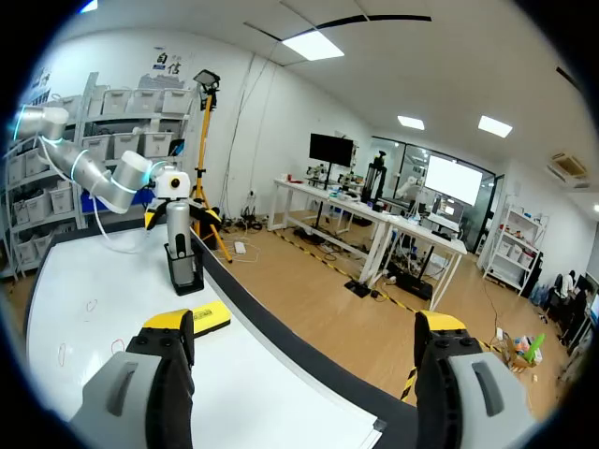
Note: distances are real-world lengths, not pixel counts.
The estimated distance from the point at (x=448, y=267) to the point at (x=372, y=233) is 1.96 m.
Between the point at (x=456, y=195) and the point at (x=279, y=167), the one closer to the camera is the point at (x=456, y=195).
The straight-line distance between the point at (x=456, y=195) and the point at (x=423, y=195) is 0.90 m.
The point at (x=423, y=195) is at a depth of 2.40 m.
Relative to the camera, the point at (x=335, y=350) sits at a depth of 1.14 m.
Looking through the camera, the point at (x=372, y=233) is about 3.58 m away.
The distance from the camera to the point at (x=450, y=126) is 2.84 m.
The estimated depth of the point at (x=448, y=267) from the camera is 1.66 m.
